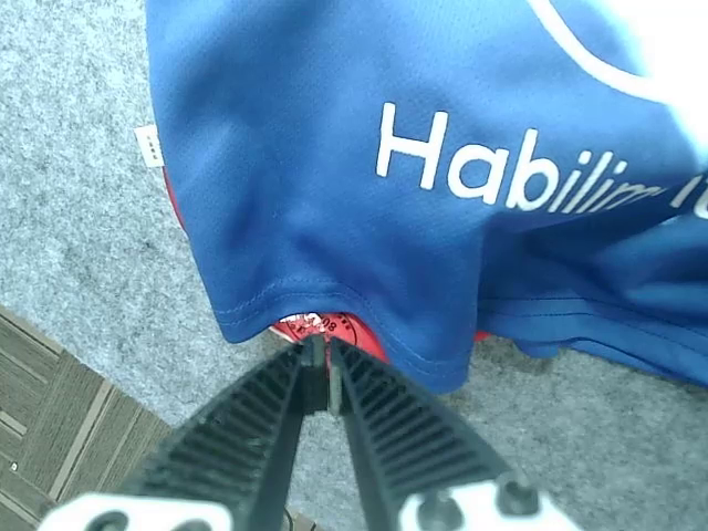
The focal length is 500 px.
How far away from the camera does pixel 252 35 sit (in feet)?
0.45

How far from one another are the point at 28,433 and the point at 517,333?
1.34 m

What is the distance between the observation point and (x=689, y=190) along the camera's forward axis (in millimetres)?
161

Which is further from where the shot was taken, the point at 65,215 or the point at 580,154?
the point at 65,215

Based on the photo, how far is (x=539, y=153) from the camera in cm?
12.2

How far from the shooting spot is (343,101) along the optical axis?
13.7 cm

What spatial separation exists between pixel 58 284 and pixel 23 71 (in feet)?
0.35

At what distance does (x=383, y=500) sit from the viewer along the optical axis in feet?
0.25

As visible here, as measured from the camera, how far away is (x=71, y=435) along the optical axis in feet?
3.80

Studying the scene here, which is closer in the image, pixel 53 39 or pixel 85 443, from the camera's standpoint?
pixel 53 39

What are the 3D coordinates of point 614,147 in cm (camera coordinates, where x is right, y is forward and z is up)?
(6.6, 12.6, 3.0)

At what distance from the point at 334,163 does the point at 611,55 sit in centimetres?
7.6

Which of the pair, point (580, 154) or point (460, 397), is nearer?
point (580, 154)

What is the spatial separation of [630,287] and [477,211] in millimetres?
90

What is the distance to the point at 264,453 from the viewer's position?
3.41 inches

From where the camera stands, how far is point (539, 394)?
21.7cm

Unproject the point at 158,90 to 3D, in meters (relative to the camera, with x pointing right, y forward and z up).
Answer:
(-0.057, 0.148, 0.052)
